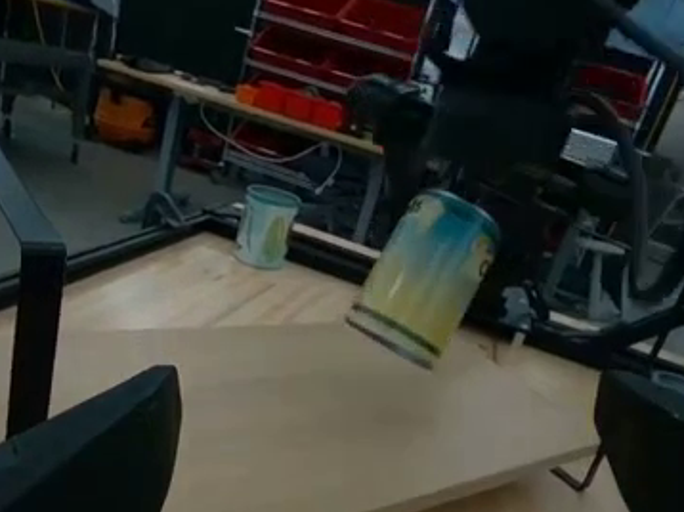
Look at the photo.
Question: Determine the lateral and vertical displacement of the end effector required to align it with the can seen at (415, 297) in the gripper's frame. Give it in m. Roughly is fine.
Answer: 0.03 meters right; 0.07 meters down

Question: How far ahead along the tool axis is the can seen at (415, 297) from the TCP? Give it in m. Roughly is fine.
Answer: 0.25 meters

